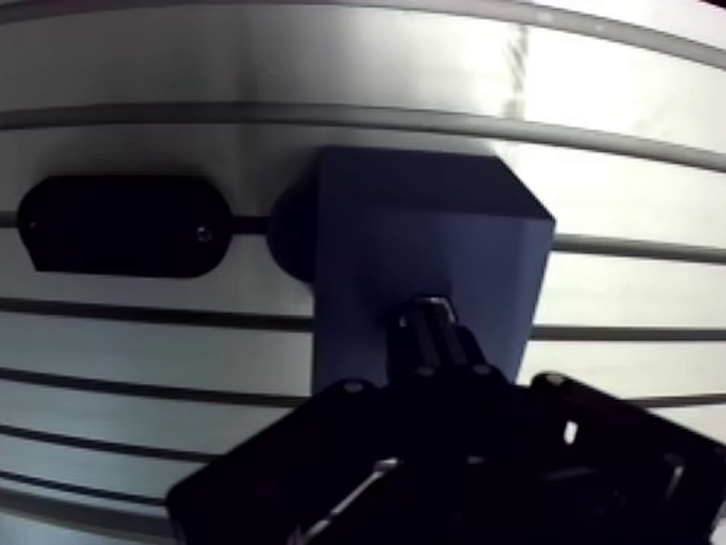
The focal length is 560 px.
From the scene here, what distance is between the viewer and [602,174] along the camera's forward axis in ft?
0.76

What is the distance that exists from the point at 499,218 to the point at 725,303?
0.20m

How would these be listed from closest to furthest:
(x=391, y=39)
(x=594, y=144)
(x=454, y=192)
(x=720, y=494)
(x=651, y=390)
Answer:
(x=720, y=494), (x=454, y=192), (x=391, y=39), (x=594, y=144), (x=651, y=390)

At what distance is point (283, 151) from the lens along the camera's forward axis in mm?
225

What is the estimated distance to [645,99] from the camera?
0.706ft

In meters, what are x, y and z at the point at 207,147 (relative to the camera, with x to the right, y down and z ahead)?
(-0.064, -0.053, 0.222)

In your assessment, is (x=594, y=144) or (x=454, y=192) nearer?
(x=454, y=192)

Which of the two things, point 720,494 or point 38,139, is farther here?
point 38,139

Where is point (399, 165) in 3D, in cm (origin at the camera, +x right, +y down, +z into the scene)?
(1.3, -3.9, 20.2)

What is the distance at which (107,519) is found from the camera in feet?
1.09

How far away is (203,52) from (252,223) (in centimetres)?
7.8

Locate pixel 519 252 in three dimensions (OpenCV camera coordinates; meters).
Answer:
(0.050, -0.006, 0.171)

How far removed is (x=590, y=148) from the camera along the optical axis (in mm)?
230

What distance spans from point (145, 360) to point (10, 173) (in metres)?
0.12

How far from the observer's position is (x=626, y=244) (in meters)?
0.25

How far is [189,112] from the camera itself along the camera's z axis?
0.719 ft

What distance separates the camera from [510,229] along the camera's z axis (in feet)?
0.55

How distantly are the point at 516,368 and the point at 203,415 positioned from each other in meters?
0.18

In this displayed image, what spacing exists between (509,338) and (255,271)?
0.12 meters

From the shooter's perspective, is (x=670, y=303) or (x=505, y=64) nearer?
(x=505, y=64)

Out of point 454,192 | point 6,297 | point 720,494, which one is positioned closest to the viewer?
point 720,494

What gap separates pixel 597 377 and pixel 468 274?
0.524ft

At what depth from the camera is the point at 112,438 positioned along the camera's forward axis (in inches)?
11.76
